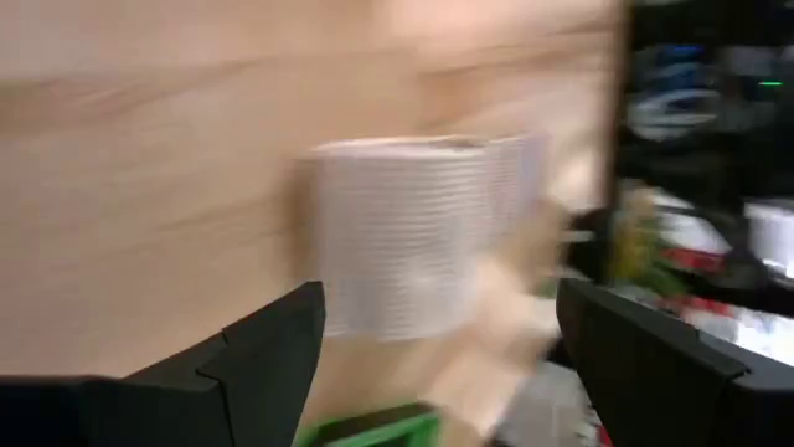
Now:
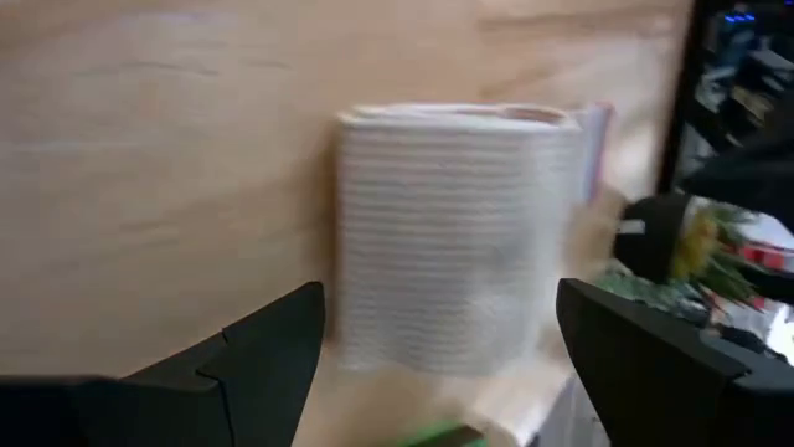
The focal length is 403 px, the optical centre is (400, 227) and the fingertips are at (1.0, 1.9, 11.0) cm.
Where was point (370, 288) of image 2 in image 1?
[337, 275]
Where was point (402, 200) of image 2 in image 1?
[361, 210]
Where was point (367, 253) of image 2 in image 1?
[335, 250]
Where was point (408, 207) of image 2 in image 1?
[366, 215]
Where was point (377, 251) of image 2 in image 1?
[342, 247]
